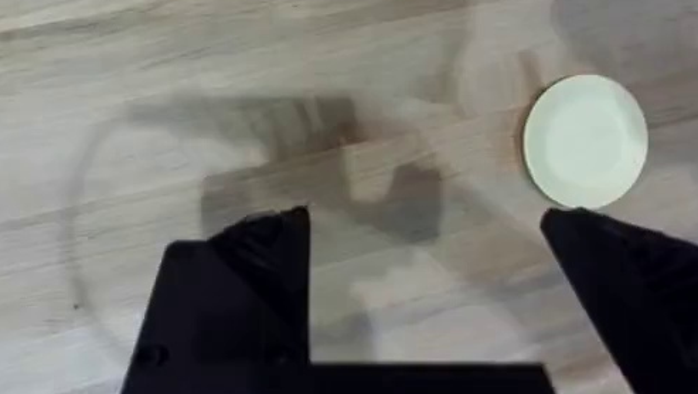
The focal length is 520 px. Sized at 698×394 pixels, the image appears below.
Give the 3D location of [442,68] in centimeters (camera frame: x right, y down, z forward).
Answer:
(7.7, -10.7, 43.3)

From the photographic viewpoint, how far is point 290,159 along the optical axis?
16.21 inches

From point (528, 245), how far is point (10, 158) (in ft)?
1.39

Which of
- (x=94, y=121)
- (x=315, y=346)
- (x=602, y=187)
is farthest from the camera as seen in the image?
(x=602, y=187)

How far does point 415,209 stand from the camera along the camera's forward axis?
43.7 cm

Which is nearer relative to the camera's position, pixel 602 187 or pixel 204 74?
pixel 204 74

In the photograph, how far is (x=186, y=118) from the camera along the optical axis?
0.39 meters

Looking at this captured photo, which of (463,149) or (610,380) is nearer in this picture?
(463,149)

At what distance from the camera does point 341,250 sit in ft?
1.40

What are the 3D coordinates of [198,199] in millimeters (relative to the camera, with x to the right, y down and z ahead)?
(-118, 2, 399)

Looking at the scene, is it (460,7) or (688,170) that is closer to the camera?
(460,7)

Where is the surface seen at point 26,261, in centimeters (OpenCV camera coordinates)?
(-24.5, 4.9, 37.5)

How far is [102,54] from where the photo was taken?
375 mm

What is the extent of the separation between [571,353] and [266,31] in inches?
15.05

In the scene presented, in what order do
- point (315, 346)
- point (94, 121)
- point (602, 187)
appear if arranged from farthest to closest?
point (602, 187)
point (315, 346)
point (94, 121)

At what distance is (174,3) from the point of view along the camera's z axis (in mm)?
384

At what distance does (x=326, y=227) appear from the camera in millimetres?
421

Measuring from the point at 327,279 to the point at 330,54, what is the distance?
18.3 cm

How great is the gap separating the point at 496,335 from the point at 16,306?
390 millimetres

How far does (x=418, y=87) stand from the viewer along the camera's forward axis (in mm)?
430

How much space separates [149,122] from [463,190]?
26.2 cm

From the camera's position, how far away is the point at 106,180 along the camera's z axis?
0.38 m

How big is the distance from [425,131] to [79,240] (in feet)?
0.94
